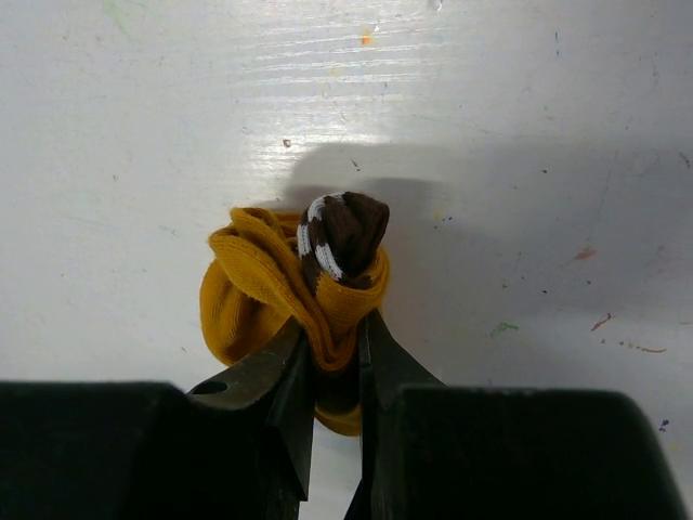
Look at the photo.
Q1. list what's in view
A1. bundled sock, black gripper jaws, white surface

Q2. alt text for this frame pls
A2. Black gripper jaws pinching a mustard and brown bundled sock above a white surface with coloured marks.

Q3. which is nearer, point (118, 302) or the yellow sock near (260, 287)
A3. The yellow sock near (260, 287) is in front.

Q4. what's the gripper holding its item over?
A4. a white, paint-marked surface

